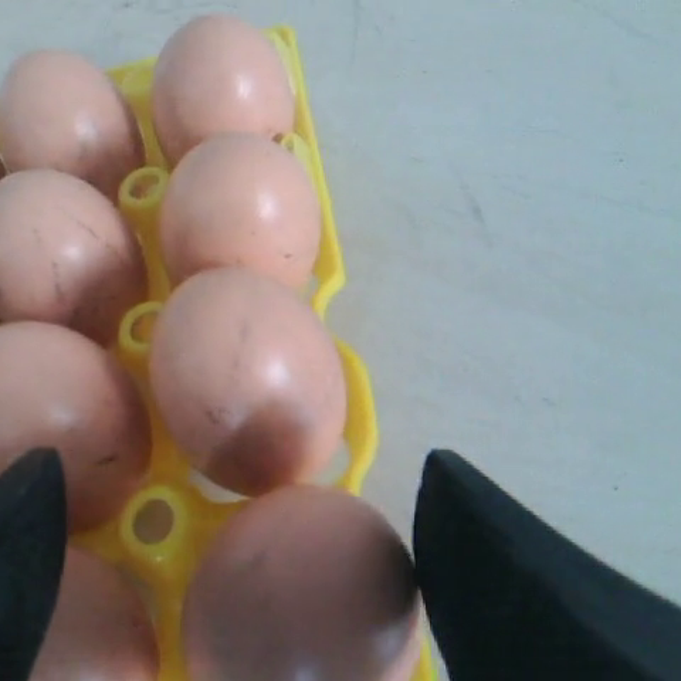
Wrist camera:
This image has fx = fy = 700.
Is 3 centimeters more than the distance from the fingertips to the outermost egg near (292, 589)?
yes
